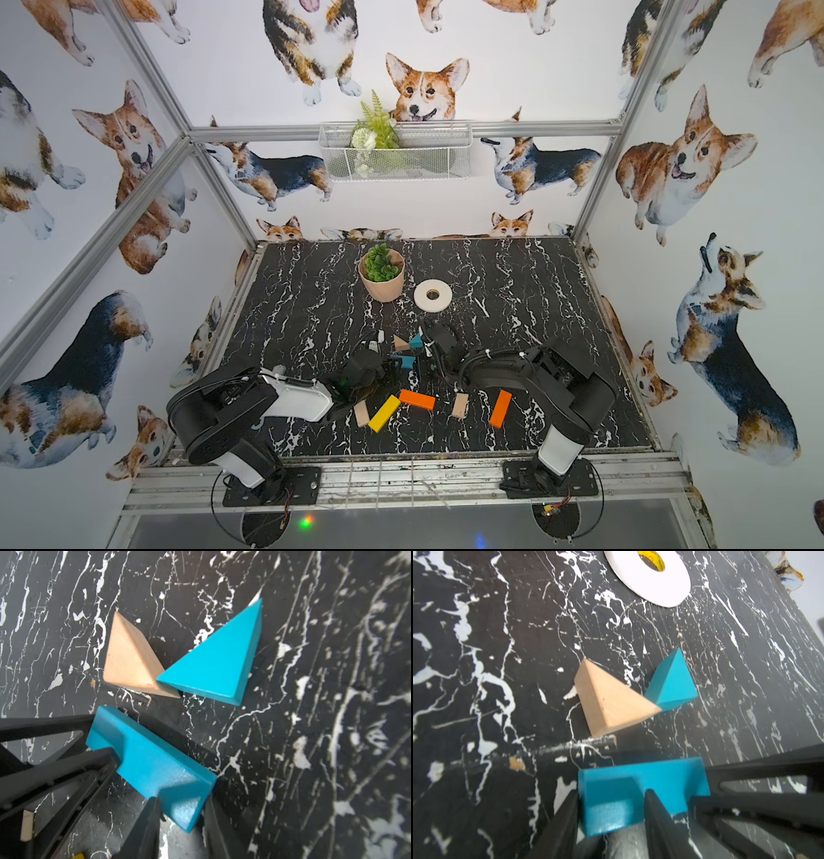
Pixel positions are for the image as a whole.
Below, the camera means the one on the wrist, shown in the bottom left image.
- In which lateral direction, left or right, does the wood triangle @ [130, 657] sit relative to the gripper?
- For the wood triangle @ [130, 657], it's left.
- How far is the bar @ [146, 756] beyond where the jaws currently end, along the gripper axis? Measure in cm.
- About 1.1 cm.
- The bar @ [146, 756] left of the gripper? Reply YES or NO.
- YES
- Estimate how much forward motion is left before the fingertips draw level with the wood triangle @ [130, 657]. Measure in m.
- It's 0.034 m.
